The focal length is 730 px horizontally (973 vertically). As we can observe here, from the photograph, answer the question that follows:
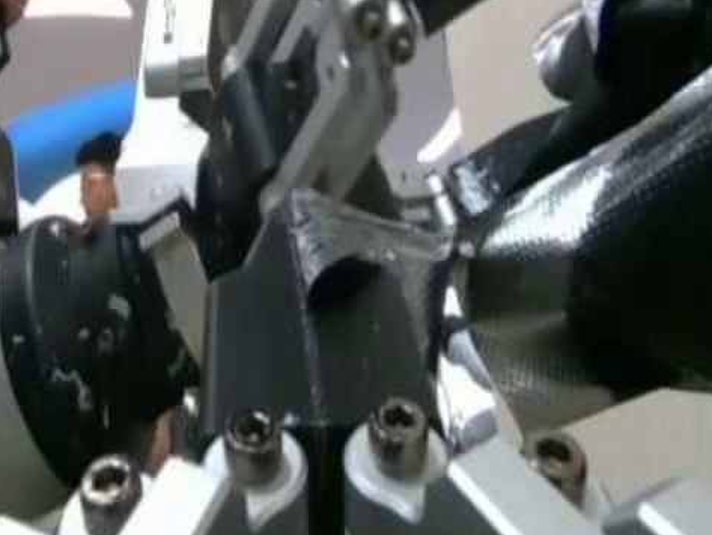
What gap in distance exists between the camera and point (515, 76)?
63.2 centimetres

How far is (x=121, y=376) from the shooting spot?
22.0cm

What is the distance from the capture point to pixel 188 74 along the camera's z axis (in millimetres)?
245

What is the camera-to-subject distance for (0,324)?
0.691ft

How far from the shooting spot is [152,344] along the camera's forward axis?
0.223 m

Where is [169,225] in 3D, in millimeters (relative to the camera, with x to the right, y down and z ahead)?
(-57, -10, 218)

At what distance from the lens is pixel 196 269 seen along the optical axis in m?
0.222

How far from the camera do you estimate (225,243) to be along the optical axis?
218 mm

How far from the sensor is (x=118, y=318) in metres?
0.219

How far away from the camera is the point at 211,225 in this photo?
22.1cm
